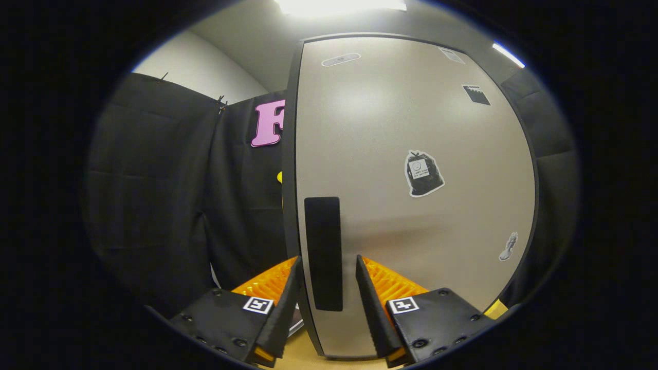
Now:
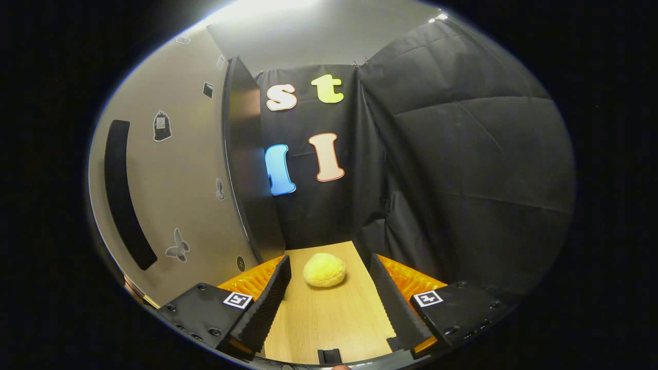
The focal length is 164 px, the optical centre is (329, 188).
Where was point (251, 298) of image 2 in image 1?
on the gripper
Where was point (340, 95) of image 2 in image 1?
hidden
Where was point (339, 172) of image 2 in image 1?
hidden
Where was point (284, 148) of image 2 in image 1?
hidden
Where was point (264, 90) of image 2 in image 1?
hidden
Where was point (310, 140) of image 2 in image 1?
hidden
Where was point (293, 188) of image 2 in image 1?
hidden
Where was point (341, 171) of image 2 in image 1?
hidden
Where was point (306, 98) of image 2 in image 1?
hidden
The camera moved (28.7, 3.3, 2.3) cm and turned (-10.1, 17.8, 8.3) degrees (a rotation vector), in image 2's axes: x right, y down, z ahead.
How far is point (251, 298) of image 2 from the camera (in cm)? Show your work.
Same point in image 1: it moves with the camera, so can't triangulate
Depth by eye ≈ 6.4 cm
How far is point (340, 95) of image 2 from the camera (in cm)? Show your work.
Same point in image 1: hidden, so can't triangulate
Depth by eye ≈ 91.3 cm
